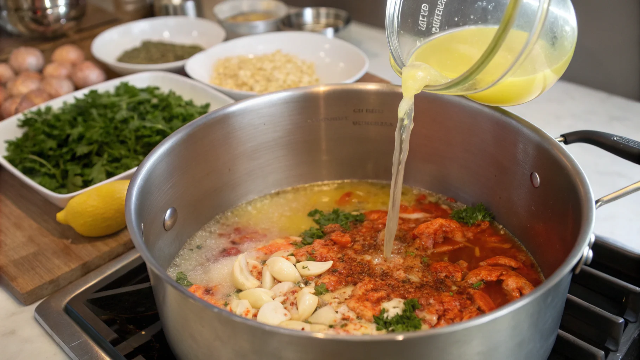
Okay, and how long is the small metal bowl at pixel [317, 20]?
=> 10.2 cm
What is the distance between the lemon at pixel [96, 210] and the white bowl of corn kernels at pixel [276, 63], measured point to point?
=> 32.5 cm
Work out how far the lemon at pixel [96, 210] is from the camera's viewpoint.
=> 72.2 cm
